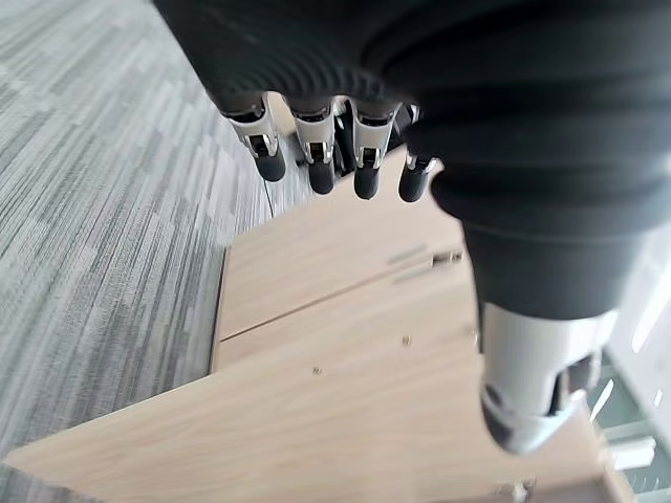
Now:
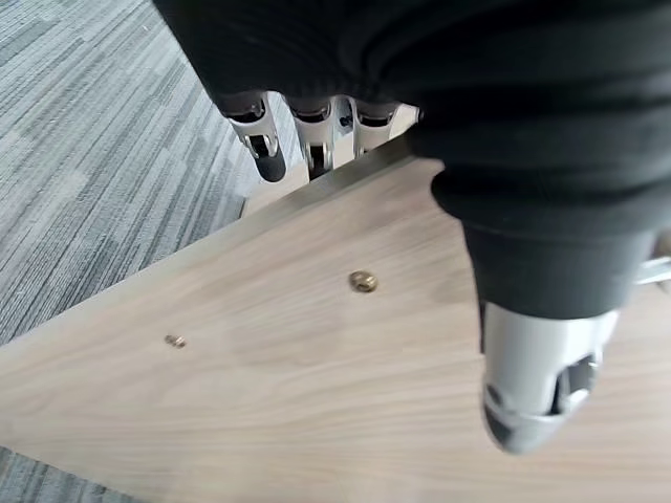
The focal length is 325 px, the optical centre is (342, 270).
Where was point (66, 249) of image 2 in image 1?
[87, 318]
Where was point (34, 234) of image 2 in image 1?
[59, 309]
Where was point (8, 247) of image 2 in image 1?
[41, 324]
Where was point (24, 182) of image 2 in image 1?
[46, 263]
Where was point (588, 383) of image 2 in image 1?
on the gripper
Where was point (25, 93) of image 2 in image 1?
[35, 181]
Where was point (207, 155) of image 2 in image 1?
[189, 214]
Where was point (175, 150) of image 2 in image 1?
[163, 213]
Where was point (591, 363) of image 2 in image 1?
on the gripper
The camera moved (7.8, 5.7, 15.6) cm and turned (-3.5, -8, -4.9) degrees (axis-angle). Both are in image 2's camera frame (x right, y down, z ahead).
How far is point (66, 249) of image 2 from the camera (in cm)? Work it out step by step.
Same point in image 1: (87, 318)
Lens distortion: small
Corrected for the turn = (87, 318) rotated by (3.5, 8, 4.9) degrees = (152, 276)
Shift in x = 152 - 66 = 86 px
Pixels from centre = 152 - 342 = -190 px
Depth = (focal length · move right - pixels from centre · move ahead) / shift = (325 · 7.8 - (-190) · 15.6) / 86 = (2535 - (-2964)) / 86 = 5499 / 86 = 63.9 cm
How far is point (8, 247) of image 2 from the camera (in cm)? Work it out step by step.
Same point in image 1: (41, 324)
Lens distortion: small
Corrected for the turn = (41, 324) rotated by (3.5, 8, 4.9) degrees = (115, 278)
Shift in x = 115 - 8 = 107 px
Pixels from centre = 115 - 342 = -227 px
Depth = (focal length · move right - pixels from centre · move ahead) / shift = (325 · 7.8 - (-227) · 15.6) / 107 = (2535 - (-3541.2)) / 107 = 6076.2 / 107 = 56.8 cm
